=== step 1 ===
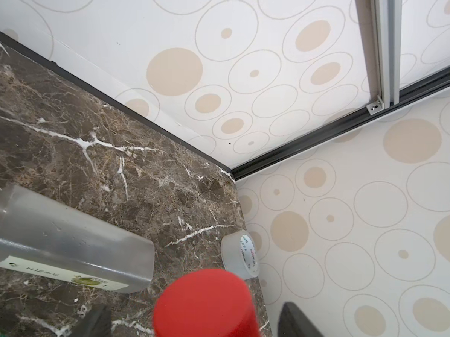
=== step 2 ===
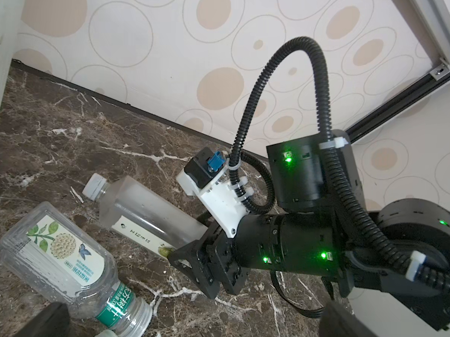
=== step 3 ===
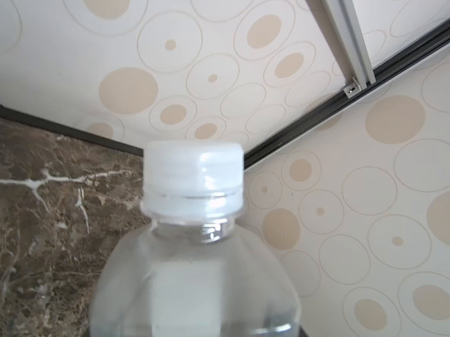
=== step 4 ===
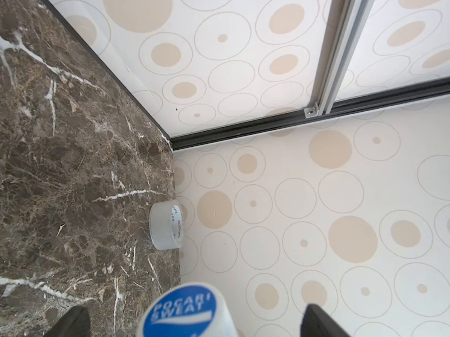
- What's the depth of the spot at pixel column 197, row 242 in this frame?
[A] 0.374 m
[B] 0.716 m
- [B]
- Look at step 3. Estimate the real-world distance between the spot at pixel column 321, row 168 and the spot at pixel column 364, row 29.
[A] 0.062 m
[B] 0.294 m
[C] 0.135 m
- [B]
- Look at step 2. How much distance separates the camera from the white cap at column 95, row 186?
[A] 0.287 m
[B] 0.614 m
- [A]
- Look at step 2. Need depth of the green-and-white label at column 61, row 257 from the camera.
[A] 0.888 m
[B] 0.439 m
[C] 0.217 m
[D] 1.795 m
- [C]
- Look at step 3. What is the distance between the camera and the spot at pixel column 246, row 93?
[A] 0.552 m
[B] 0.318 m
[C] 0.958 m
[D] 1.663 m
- [A]
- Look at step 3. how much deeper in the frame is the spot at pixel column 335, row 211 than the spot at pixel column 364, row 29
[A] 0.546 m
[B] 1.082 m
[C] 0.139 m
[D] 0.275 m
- [C]
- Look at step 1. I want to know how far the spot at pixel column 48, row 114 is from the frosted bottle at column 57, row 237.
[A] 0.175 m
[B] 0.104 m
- [A]
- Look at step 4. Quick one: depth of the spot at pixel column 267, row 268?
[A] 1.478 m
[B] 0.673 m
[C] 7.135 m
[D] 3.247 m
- [B]
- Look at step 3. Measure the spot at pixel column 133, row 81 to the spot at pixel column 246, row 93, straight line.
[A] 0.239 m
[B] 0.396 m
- [A]
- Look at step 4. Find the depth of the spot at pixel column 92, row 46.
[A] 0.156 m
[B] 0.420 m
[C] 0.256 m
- [B]
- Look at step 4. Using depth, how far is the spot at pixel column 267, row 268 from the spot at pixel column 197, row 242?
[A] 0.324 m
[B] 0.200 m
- [B]
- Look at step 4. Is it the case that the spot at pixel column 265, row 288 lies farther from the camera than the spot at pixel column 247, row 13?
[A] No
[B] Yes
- [B]
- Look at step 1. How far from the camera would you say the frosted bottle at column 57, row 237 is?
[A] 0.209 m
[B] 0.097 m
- [A]
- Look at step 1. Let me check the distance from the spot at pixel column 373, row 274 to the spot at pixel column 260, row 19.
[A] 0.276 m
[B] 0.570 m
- [B]
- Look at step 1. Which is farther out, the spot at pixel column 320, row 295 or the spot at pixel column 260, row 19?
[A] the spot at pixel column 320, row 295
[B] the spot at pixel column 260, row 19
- [A]
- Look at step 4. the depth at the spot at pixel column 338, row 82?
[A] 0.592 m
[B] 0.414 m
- [A]
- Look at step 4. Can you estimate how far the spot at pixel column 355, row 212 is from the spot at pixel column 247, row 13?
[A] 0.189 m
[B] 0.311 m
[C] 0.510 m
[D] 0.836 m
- [C]
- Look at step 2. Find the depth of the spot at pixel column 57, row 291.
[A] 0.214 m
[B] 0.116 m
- [A]
